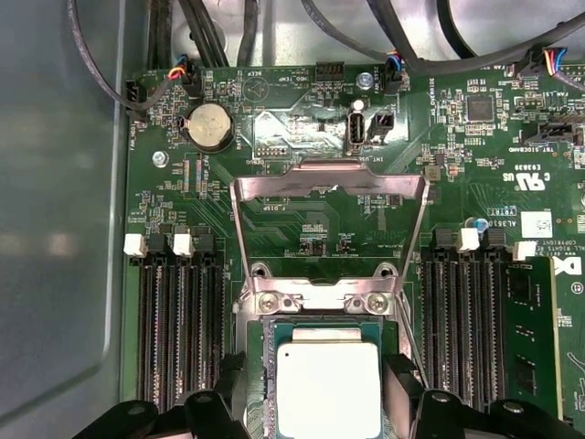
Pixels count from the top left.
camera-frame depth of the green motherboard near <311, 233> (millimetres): 162
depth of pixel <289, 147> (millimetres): 166
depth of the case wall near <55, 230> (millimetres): 124
